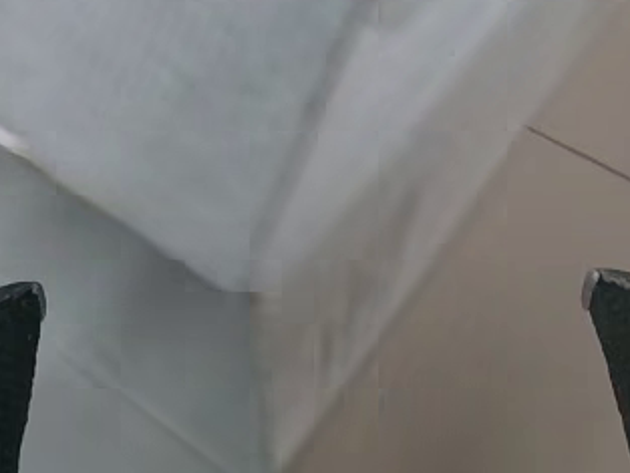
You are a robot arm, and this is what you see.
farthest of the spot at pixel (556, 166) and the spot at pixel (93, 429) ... the spot at pixel (556, 166)
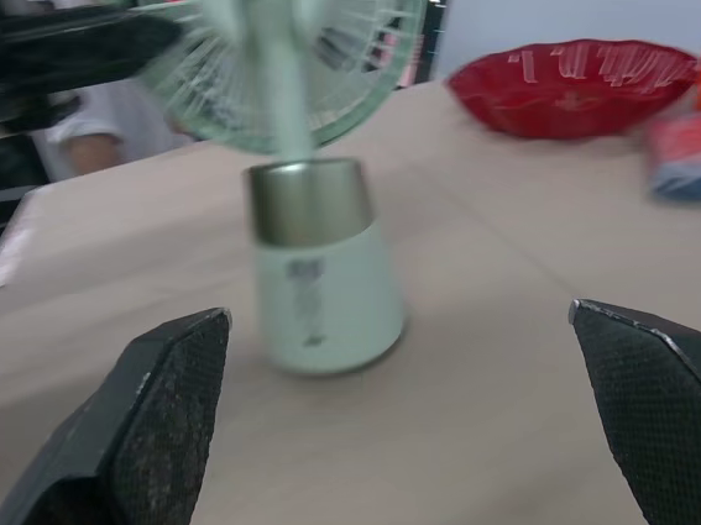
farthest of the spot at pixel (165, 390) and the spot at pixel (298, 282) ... the spot at pixel (298, 282)
